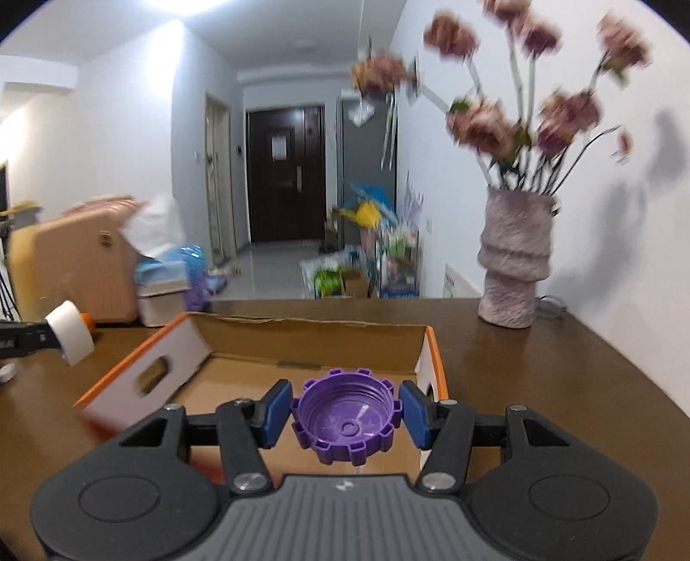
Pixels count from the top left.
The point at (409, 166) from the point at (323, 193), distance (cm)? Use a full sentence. Between the point at (409, 166) and the point at (323, 193), the distance is 246.3 centimeters.
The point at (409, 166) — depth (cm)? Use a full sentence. The point at (409, 166) lies at roughly 224.8 centimeters from the camera.
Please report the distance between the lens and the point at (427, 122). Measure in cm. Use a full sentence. The depth of the point at (427, 122) is 166.1 centimeters.
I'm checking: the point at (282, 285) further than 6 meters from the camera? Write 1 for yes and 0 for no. 0
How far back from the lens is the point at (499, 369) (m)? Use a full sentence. The camera is separated from the point at (499, 369) by 0.401 meters.
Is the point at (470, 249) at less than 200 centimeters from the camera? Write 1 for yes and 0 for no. 1
